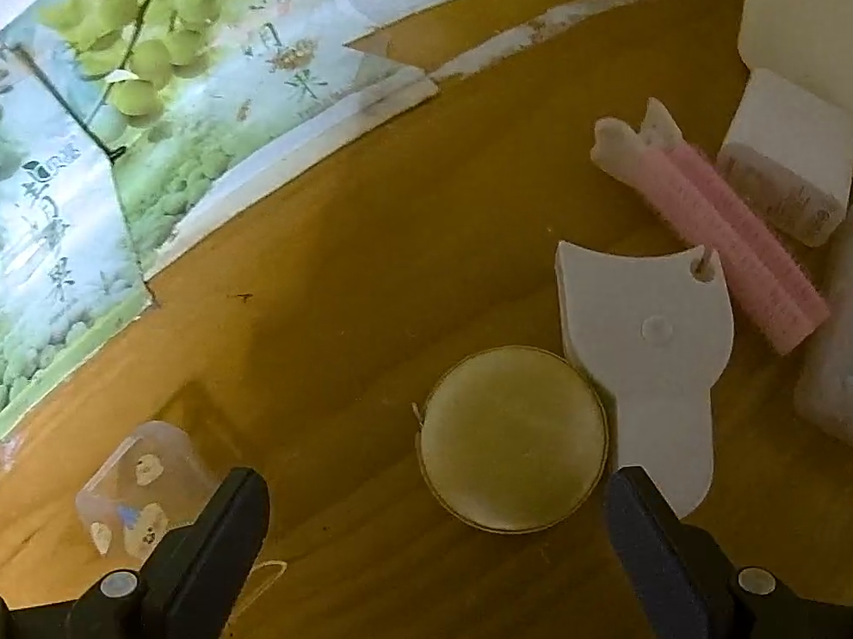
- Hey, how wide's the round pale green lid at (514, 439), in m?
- 0.053 meters
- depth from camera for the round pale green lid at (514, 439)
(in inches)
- 5.6 inches
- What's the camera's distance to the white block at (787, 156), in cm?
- 14.9 centimeters
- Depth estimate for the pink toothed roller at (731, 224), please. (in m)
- 0.151 meters
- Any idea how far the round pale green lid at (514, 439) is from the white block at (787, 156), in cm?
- 13.8 centimeters
